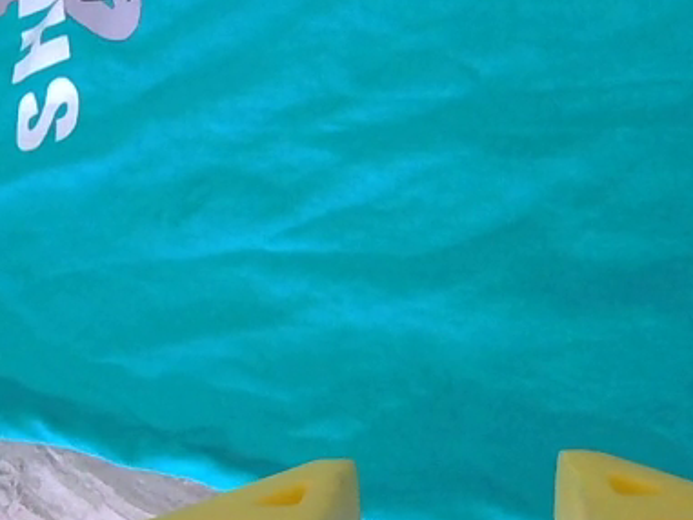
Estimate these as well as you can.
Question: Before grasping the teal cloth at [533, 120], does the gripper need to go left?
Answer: no

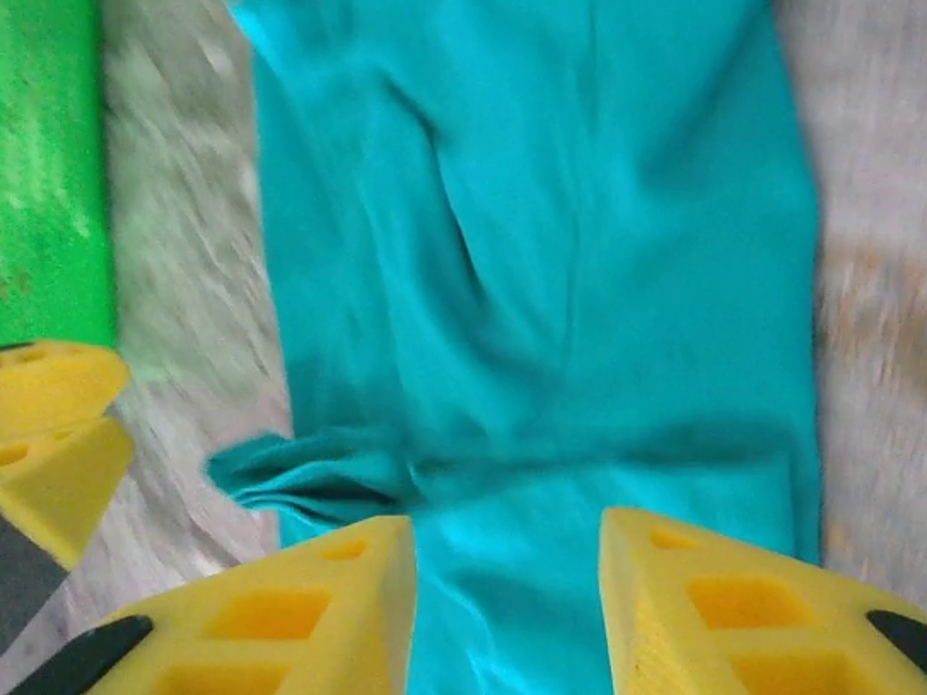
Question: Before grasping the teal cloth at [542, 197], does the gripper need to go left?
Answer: no

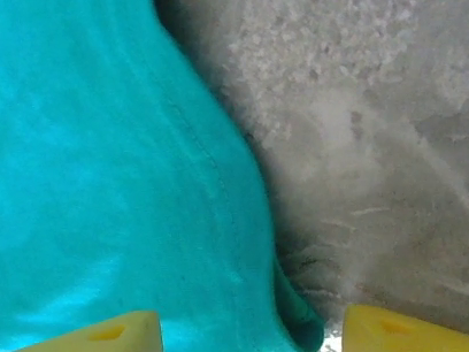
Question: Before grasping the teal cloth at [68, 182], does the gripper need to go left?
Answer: yes

